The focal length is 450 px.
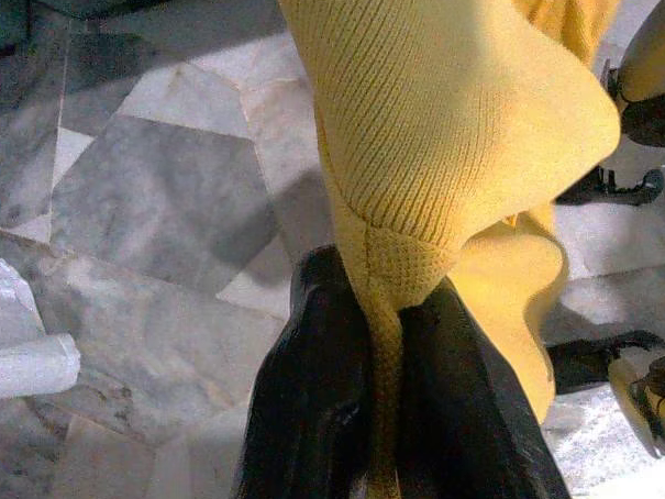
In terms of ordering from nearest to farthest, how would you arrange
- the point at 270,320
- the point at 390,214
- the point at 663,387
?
1. the point at 390,214
2. the point at 663,387
3. the point at 270,320

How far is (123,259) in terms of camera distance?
874mm

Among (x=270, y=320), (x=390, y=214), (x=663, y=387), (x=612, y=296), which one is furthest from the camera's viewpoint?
(x=270, y=320)

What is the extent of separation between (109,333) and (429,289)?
92.9 centimetres

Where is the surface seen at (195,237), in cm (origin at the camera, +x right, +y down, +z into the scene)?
(-25.8, -2.1, 83.4)

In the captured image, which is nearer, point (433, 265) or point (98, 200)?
point (433, 265)

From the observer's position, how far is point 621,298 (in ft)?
2.071

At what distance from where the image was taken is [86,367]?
2.866ft

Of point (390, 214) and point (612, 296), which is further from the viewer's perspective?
point (612, 296)

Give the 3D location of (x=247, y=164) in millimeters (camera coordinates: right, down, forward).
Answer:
(-157, -157, 822)

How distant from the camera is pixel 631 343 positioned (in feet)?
1.921

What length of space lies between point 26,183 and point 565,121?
1.119 meters

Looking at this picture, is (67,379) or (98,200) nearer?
(67,379)

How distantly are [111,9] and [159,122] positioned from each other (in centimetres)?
26.7

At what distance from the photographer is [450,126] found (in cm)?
7.1

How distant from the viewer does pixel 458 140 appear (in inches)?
2.82

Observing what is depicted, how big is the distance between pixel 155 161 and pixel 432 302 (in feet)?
2.983

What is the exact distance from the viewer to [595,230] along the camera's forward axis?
0.651 meters

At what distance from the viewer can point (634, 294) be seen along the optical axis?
628 mm

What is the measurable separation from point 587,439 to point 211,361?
2.000 feet

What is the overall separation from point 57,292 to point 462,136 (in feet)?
3.367

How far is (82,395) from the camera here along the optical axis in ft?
2.857

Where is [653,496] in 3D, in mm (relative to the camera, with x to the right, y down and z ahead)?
(436, 336, 595)
